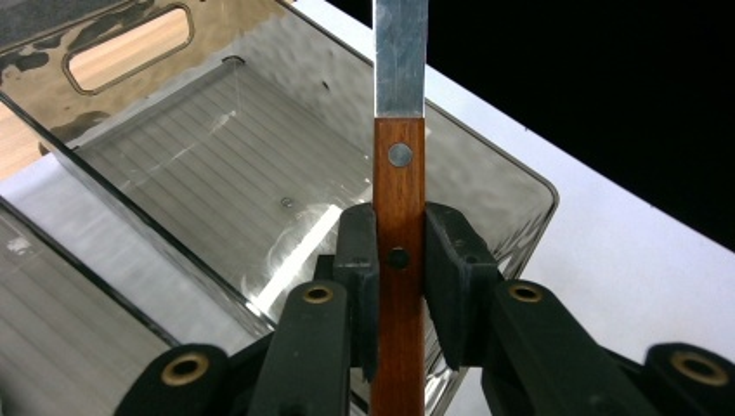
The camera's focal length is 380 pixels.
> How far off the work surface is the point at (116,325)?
0.0 cm.
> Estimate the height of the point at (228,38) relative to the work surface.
2.1 cm.
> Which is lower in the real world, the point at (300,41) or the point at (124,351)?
The point at (124,351).
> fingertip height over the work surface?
13.0 cm.
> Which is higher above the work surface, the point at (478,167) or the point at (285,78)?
The point at (478,167).
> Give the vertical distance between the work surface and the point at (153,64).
3.0 cm.
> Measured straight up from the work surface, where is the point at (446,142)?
5.6 cm.
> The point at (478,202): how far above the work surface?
2.9 cm.
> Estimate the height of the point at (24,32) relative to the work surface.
7.9 cm.
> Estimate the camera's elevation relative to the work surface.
22.7 cm.
